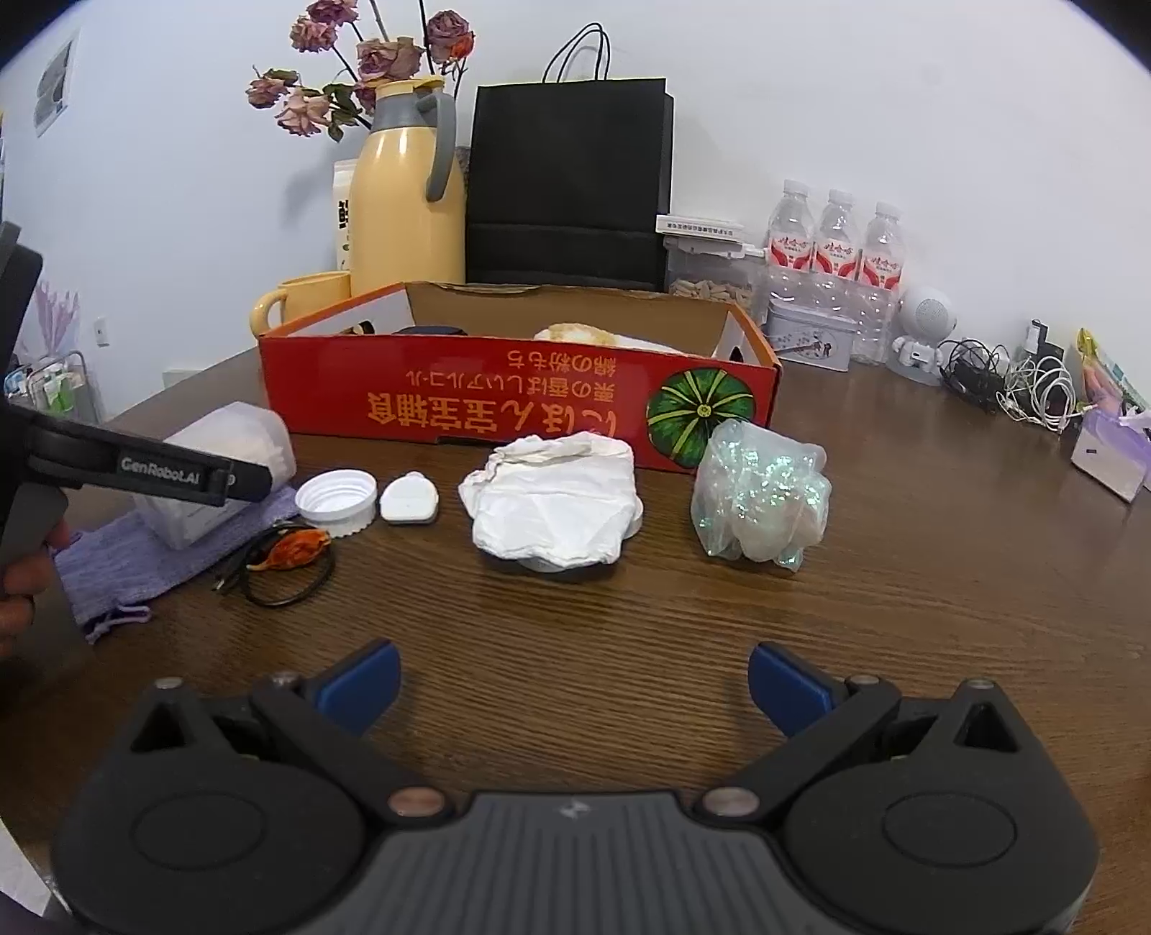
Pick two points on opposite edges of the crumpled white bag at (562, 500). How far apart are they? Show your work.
True size ≈ 7.9 cm
Edge pixels: (469, 515), (636, 489)
Apparent size = √((636 - 469)² + (515 - 489)²) = 169 px
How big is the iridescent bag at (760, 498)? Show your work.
True size ≈ 5.5 cm
Edge pixels: (751, 560), (771, 431)
Apparent size = √((771 - 751)² + (560 - 431)²) = 131 px
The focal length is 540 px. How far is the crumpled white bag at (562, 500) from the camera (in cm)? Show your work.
Distance = focal length · true size / apparent size = 540 · 7.9 / 169 = 25.2 cm
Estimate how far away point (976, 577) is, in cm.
23.2
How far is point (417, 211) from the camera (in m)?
0.490
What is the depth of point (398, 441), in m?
0.325
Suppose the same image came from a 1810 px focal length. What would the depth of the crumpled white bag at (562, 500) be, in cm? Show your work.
Distance = focal length · true size / apparent size = 1810 · 7.9 / 169 = 84.6 cm
